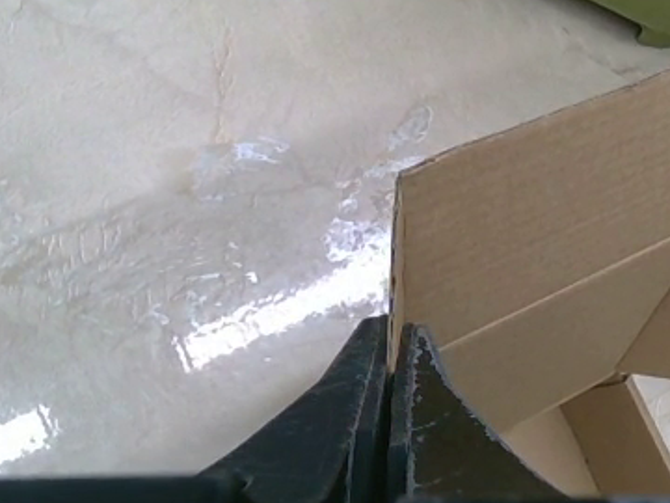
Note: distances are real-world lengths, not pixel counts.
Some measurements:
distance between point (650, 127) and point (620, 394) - 0.161 m.
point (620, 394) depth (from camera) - 0.275 m.
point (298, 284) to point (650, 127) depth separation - 0.180 m.
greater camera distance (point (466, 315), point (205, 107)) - Point (205, 107).
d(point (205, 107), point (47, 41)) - 0.072 m.
